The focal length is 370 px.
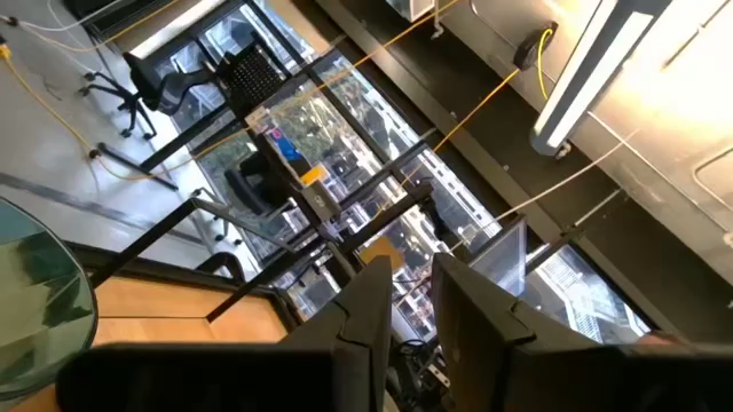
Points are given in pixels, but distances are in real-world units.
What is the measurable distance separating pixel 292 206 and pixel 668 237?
3031 millimetres

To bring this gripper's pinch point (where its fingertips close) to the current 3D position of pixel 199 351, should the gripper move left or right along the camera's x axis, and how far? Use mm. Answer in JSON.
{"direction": "left", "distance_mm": 26}

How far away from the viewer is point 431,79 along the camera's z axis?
11.391 feet

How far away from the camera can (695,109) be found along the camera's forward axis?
2.063 metres

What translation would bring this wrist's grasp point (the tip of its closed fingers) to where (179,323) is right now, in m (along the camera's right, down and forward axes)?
(-0.224, 0.108, 0.304)

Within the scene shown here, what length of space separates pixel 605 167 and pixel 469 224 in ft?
3.807

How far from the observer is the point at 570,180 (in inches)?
121.10

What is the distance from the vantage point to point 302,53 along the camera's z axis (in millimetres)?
3686

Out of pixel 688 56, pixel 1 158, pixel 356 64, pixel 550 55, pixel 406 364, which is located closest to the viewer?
pixel 406 364

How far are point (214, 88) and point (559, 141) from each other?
8.692 ft

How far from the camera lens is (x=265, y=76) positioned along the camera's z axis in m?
2.352

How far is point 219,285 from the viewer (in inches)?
25.00

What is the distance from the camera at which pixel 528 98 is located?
3.224 m

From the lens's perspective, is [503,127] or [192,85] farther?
[503,127]

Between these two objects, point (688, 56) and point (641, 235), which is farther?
point (641, 235)

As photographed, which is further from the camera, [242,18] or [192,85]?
[242,18]

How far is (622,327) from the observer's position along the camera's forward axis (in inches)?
114.32

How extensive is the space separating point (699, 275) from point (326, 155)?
10.277 ft

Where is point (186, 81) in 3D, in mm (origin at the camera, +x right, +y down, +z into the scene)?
(-1397, -977, 2802)

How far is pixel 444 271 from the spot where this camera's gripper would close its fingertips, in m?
0.019

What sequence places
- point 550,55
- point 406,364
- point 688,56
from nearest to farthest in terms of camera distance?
point 406,364 → point 688,56 → point 550,55

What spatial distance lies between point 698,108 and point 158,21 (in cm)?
425.3

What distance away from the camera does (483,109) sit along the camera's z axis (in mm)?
3341

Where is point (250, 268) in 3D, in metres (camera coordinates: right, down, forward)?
(-1.046, 0.511, 3.244)

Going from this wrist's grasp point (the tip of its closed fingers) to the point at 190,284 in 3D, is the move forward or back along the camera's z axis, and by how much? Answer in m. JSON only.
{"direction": "forward", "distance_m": 0.447}

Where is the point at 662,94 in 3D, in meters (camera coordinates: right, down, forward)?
(1.731, -0.684, 2.167)

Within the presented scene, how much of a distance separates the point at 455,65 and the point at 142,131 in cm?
280.2
